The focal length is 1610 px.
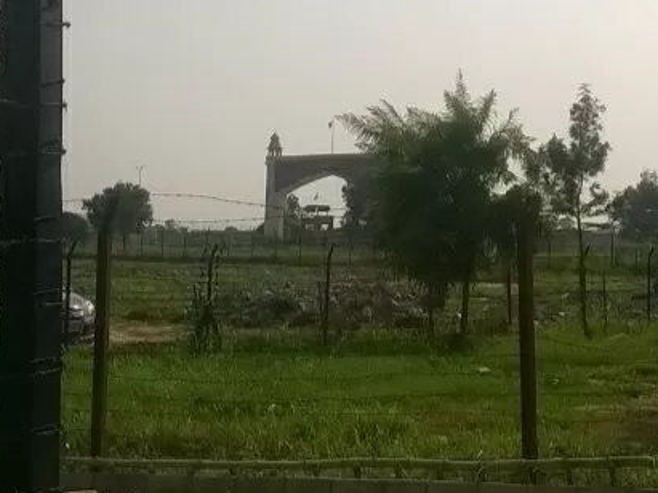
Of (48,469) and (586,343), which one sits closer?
(48,469)

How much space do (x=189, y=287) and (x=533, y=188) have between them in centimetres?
706

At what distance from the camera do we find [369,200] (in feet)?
91.5

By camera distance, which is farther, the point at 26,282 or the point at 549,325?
the point at 549,325

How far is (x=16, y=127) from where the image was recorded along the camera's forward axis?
14.5 feet

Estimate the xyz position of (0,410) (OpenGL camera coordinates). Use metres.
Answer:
(-0.88, -0.44, -4.52)

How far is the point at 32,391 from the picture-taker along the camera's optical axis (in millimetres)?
4474

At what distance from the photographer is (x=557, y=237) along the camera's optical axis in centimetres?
4336

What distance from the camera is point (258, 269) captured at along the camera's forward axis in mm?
38229

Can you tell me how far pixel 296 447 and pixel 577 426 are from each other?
3.39 m

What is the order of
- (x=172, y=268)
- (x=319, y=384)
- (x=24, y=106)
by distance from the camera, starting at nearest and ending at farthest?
1. (x=24, y=106)
2. (x=319, y=384)
3. (x=172, y=268)

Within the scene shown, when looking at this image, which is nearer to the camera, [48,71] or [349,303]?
[48,71]

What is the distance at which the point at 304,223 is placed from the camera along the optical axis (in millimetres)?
32824

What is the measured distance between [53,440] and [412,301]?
85.0ft

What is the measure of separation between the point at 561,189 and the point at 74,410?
81.1ft

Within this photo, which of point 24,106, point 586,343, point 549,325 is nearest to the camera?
point 24,106

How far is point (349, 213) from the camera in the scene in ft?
97.7

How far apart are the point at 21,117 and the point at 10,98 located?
0.06m

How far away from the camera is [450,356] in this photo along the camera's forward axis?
21.8 meters

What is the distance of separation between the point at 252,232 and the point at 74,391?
1490 cm

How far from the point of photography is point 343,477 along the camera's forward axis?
10538mm

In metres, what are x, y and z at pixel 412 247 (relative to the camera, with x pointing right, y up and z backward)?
(1.37, -0.01, -26.53)

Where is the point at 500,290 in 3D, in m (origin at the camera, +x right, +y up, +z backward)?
(3.84, -0.99, -35.97)
